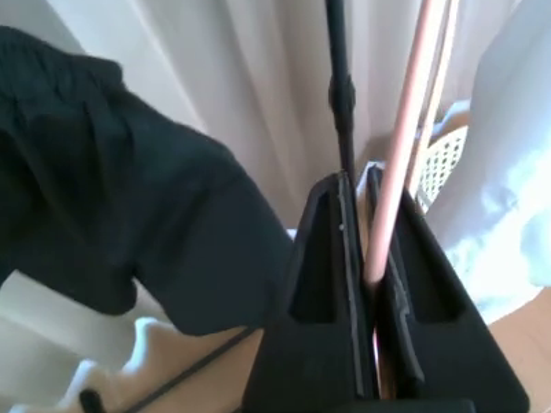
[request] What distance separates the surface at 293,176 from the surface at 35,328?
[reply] 66.5 centimeters
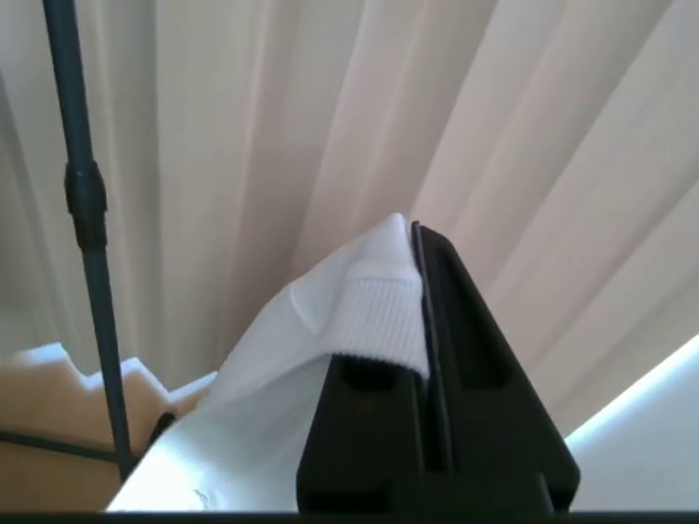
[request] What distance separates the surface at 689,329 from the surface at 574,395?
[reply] 29.5 centimeters
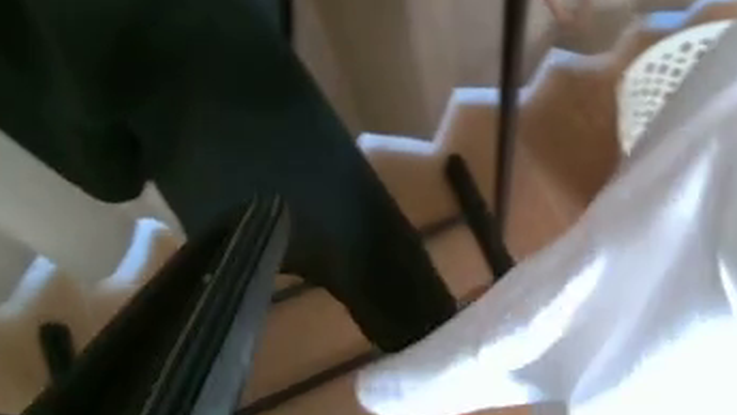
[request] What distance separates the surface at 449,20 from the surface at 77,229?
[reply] 68.3 centimeters
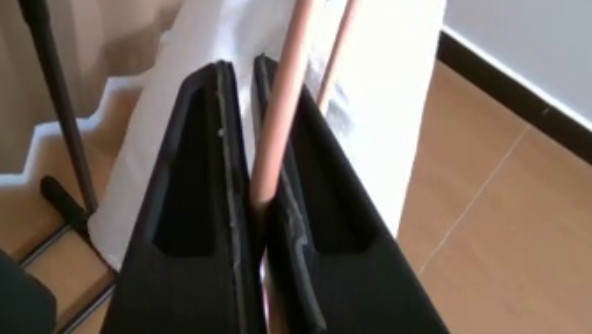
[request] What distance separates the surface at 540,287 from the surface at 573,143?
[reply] 38.0 centimeters
